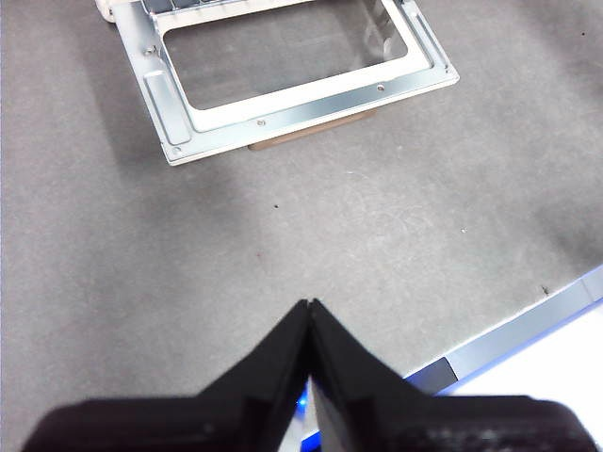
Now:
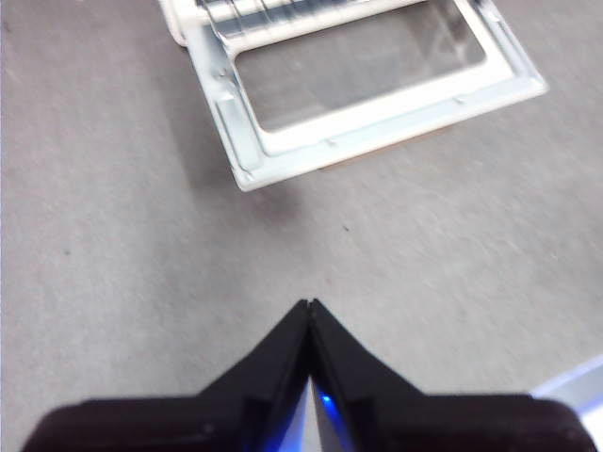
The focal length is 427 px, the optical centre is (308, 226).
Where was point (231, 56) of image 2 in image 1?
[160, 32]
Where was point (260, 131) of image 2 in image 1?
[190, 108]
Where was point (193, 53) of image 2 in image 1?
[121, 28]
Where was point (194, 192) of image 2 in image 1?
[121, 169]
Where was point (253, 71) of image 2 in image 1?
[185, 51]
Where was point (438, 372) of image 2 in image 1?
[360, 337]
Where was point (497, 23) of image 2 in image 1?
[417, 17]
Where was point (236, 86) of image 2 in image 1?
[166, 62]
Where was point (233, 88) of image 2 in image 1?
[162, 65]
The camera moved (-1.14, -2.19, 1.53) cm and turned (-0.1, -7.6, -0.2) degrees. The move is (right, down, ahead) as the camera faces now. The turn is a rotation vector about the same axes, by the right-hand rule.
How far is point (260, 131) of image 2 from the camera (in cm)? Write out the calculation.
Same point in image 1: (190, 108)
Lens distortion: small
Without the rotation = (190, 108) rotated by (0.1, 7.6, 0.2) degrees = (250, 110)
Parallax in y = 110 − 131 = -21 px
Pixels from centre = 110 − 226 = -116 px
Depth = (focal length × move down − pixels from centre × move ahead) / parallax = (427 × (-2.19) − (-116) × 1.53) / (-21) = (-935.13 − (-177.48)) / (-21) = -757.65 / (-21) = 36.1 cm
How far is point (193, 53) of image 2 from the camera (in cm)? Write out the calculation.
Same point in image 1: (121, 28)
Lens distortion: small
Without the rotation = (121, 28) rotated by (0.1, 7.6, 0.2) degrees = (186, 36)
Parallax in y = 36 − 53 = -17 px
Pixels from centre = 36 − 226 = -190 px
Depth = (focal length × move down − pixels from centre × move ahead) / parallax = (427 × (-2.19) − (-190) × 1.53) / (-17) = (-935.13 − (-290.7)) / (-17) = -644.43 / (-17) = 37.9 cm
